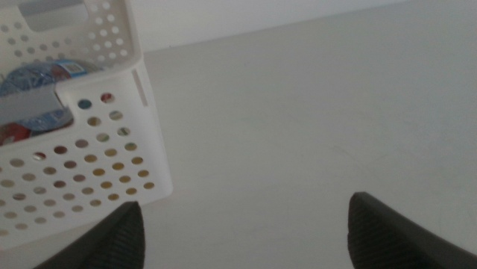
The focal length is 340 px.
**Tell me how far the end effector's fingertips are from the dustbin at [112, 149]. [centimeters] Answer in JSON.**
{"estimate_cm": 16.8}

